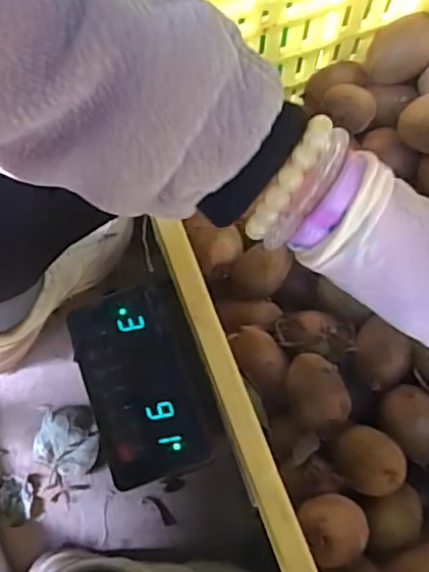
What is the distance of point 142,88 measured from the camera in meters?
0.20

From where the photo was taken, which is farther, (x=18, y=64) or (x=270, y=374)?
(x=270, y=374)

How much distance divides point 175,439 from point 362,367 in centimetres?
21.6

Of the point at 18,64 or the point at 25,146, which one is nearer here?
the point at 18,64

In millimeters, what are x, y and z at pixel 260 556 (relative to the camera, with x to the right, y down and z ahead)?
(48, 286, 651)

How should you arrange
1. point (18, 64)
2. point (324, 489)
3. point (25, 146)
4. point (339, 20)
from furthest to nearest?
point (339, 20)
point (324, 489)
point (25, 146)
point (18, 64)

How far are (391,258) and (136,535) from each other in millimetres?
548

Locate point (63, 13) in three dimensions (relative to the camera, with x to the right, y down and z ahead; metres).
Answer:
(-0.055, -0.099, 0.206)

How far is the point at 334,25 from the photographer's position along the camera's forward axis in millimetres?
530

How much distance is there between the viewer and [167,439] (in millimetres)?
601

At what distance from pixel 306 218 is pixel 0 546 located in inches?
23.61

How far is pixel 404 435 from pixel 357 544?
0.10 metres

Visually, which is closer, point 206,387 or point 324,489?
point 324,489

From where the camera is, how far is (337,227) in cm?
22.9

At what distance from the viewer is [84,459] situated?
0.68 m

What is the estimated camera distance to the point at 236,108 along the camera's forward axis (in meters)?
0.21

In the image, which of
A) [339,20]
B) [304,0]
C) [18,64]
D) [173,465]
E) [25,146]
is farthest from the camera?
[173,465]

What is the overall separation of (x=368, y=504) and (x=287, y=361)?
0.12 metres

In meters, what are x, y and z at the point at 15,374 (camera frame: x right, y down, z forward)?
(-0.238, 0.105, 0.709)

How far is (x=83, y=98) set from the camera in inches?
8.38

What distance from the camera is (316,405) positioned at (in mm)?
452

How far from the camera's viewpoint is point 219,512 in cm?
67.4

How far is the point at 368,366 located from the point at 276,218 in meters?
0.28
